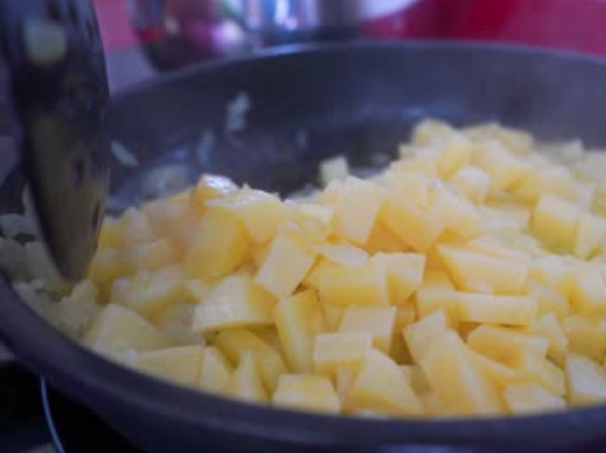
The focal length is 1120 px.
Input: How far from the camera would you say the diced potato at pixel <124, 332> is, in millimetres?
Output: 293 millimetres
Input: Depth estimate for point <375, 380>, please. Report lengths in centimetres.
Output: 27.1 centimetres
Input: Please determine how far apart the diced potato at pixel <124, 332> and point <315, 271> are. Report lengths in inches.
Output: 2.1 inches
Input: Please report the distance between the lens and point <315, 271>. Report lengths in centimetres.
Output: 30.3 centimetres
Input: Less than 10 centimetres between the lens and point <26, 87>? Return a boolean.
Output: false
